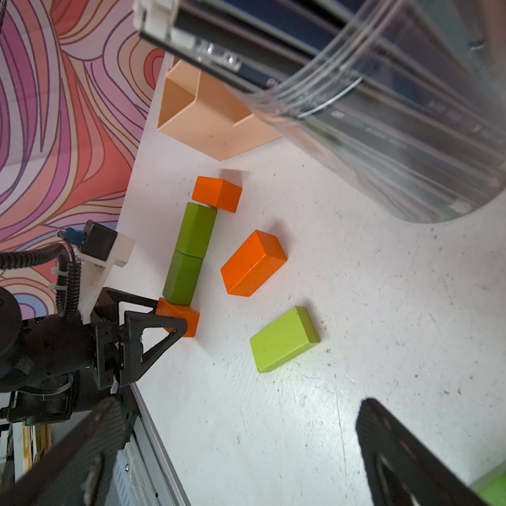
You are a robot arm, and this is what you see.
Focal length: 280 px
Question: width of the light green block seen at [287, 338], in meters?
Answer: Approximately 0.032 meters.

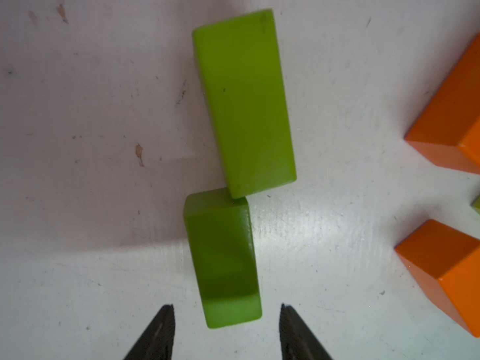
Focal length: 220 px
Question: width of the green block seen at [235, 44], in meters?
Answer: Approximately 0.029 meters.

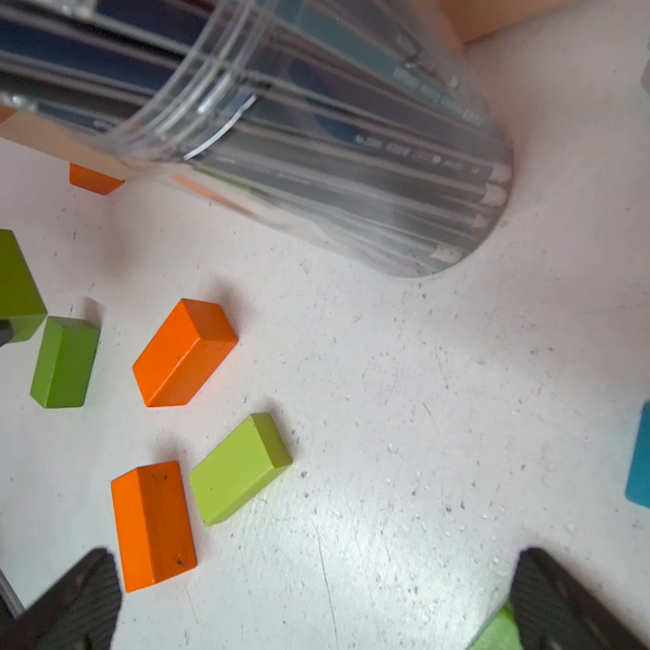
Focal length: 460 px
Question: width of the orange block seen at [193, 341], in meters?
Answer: Approximately 0.038 meters.

